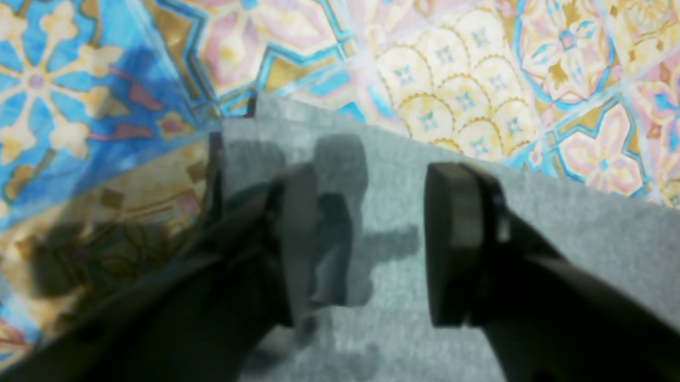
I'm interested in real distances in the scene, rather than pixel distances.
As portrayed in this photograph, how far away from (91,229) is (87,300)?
30 millimetres

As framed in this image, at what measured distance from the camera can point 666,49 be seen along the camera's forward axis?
0.891 ft

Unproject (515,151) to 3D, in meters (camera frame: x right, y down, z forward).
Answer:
(0.109, -0.025, 0.230)

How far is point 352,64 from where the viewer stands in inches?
7.93

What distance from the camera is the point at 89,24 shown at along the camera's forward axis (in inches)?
6.77

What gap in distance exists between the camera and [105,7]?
17.3cm

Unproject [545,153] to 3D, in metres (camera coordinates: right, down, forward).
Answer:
(0.133, -0.024, 0.236)

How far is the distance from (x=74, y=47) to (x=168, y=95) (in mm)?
38

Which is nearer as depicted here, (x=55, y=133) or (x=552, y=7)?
(x=55, y=133)

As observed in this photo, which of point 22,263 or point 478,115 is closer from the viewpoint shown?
point 22,263

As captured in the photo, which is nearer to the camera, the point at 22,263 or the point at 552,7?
the point at 22,263

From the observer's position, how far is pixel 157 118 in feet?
0.58

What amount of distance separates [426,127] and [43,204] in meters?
0.18

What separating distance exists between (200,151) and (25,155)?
6.3 cm

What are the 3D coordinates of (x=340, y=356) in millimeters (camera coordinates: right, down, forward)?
(0, 78, 179)

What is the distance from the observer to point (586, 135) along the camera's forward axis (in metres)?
0.25

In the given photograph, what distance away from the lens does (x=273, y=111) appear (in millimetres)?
180

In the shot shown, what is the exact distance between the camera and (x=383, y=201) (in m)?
0.18

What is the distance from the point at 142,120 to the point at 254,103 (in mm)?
47

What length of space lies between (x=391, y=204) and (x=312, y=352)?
0.257 feet

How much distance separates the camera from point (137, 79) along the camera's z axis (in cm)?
17.5
